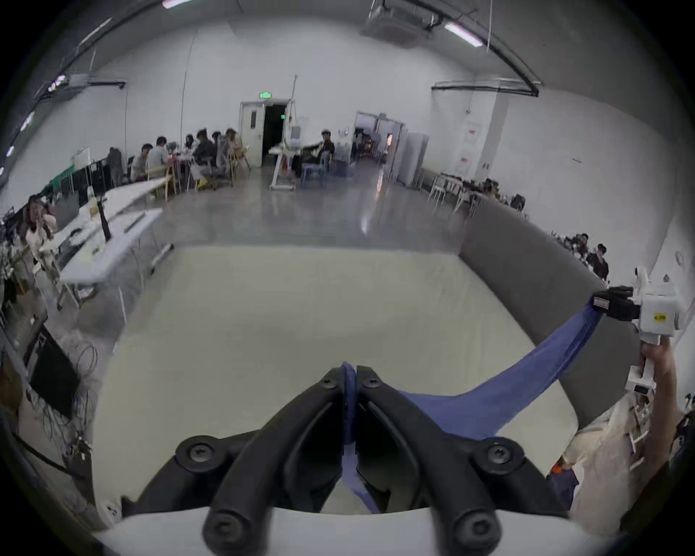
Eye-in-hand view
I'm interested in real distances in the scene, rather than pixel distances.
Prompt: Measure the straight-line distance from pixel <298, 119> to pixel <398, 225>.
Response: 15.8 ft

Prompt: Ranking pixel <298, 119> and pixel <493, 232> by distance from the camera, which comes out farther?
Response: pixel <298, 119>

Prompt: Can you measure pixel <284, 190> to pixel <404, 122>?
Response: 16.5 ft

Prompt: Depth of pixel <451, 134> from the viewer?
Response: 19.6 ft

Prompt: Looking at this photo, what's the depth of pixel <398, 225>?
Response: 10.7 ft

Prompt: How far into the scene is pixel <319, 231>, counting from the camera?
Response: 8.4 ft

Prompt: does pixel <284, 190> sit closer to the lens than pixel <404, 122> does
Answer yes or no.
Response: yes

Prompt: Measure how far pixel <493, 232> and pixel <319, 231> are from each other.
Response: 6.5 ft

